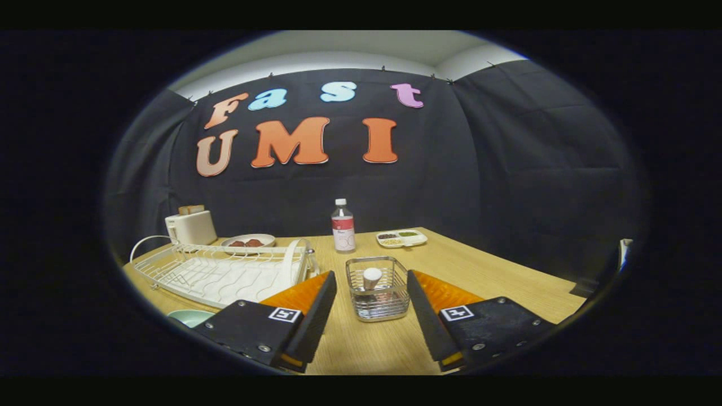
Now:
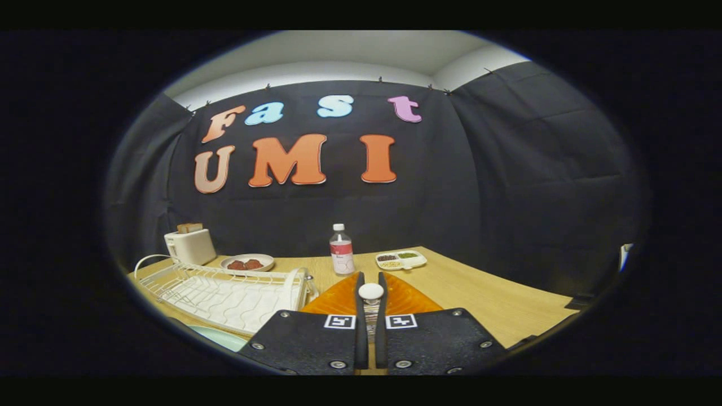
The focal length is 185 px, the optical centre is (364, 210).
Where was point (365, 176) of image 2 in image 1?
[367, 157]
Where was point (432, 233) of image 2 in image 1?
[432, 214]
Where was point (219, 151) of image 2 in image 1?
[222, 135]
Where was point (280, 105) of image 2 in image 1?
[283, 91]
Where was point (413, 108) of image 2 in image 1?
[415, 95]
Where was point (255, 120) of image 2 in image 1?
[258, 105]
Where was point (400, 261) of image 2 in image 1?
[400, 239]
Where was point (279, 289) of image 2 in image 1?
[279, 265]
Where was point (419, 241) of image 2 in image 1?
[420, 221]
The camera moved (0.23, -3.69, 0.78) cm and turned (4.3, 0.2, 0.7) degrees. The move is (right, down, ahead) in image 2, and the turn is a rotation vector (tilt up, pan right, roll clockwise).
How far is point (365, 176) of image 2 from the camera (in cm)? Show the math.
Same point in image 1: (367, 157)
Lens distortion: too large to triangulate
Depth by eye ~ 77.5 cm
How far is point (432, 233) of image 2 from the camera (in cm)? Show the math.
Same point in image 1: (432, 214)
Lens distortion: small
Corrected for the turn = (432, 214) rotated by (-4.3, -0.2, -0.7) degrees = (432, 227)
Parallax in y = 227 - 233 = -6 px, too small to triangulate
Depth by eye ~ 83.4 cm
